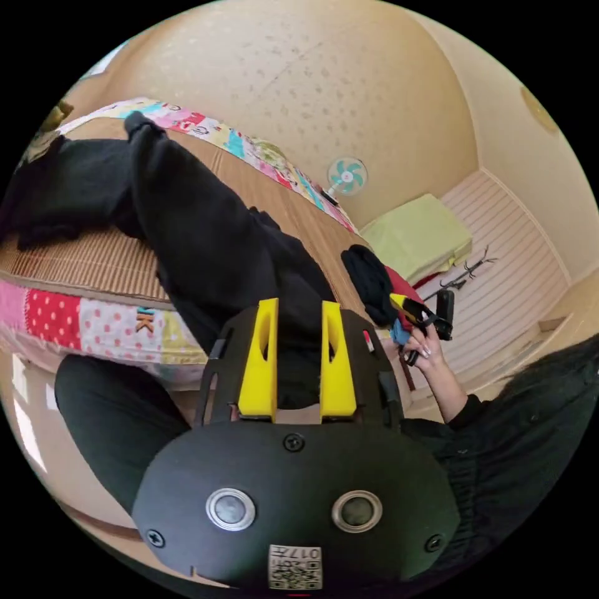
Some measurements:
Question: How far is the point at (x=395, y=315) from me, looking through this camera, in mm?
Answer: 646 mm

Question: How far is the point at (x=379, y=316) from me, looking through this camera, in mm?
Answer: 638 mm

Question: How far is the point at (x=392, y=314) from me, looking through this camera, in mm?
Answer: 641 mm

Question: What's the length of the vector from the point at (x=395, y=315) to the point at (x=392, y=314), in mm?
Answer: 16 mm

